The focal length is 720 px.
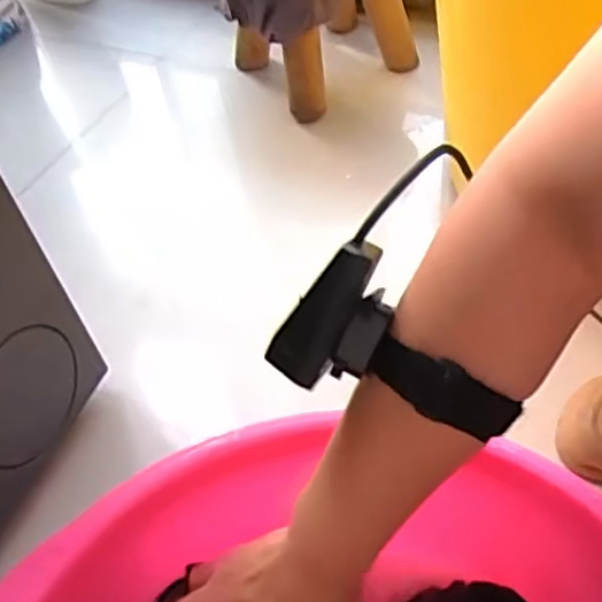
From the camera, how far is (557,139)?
25.3 cm

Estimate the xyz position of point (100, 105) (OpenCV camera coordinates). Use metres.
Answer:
(-0.300, -0.294, 1.178)

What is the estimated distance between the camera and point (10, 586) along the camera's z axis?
1.255 ft

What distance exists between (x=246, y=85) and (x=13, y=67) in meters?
0.390

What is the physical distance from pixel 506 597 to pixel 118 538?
25.4 cm

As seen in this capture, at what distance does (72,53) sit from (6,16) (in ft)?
0.327

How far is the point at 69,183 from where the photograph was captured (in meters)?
1.361

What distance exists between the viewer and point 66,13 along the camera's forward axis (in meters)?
1.213

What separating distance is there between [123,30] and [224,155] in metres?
0.251

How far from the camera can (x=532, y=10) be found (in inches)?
20.53

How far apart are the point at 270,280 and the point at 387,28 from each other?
36.4 centimetres

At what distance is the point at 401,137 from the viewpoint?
3.148 ft

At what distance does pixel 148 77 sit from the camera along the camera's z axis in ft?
3.631

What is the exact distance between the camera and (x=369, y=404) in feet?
1.062

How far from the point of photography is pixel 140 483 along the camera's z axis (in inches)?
16.08

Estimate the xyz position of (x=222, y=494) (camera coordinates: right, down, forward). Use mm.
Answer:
(-47, 121, 442)

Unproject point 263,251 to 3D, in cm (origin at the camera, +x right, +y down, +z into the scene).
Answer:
(-4.7, -6.5, 103.0)
